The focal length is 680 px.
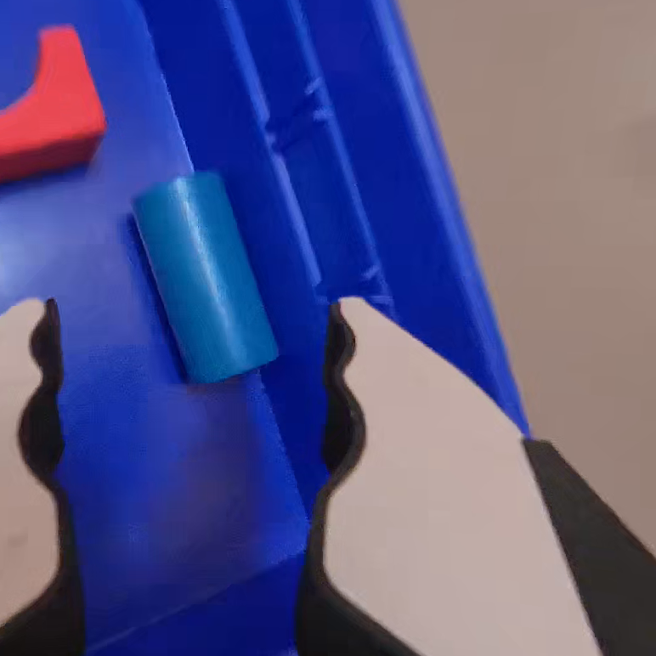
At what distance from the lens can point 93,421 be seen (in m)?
0.209

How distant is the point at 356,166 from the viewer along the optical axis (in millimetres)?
168

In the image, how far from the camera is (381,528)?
0.079 metres

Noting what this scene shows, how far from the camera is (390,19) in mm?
150

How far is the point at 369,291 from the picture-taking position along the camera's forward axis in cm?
17.7

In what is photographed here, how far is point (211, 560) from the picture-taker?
0.224 m

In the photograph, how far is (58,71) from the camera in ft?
0.598

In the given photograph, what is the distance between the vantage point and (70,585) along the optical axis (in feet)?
0.221

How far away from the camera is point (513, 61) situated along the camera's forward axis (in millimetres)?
300
